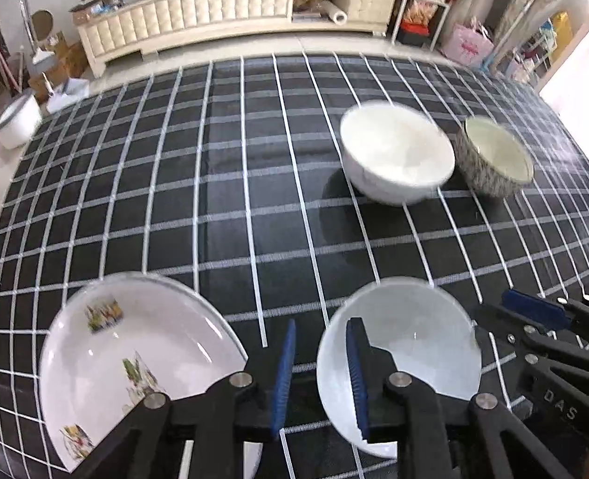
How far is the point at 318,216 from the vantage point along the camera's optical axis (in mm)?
262

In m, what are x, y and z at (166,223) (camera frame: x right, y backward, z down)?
(-0.122, -0.253, -0.016)

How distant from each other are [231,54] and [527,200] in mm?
1387

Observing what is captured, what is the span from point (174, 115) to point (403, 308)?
34.5 centimetres

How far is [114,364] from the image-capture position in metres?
0.171

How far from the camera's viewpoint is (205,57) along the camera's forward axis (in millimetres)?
1166

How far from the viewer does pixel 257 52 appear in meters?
1.188

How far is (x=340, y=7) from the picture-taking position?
4.113 ft

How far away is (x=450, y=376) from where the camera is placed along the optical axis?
166 millimetres

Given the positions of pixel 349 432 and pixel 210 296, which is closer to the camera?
pixel 349 432

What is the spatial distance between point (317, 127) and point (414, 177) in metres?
0.127

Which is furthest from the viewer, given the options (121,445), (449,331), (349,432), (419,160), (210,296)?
(419,160)

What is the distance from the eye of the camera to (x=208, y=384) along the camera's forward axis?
0.561ft

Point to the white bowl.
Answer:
(400, 351)

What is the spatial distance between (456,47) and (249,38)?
1.242 m

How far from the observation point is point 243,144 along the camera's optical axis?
0.301 m

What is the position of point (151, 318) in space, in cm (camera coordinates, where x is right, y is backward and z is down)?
(-10.5, -18.4, 5.6)

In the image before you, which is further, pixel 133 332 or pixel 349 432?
pixel 133 332
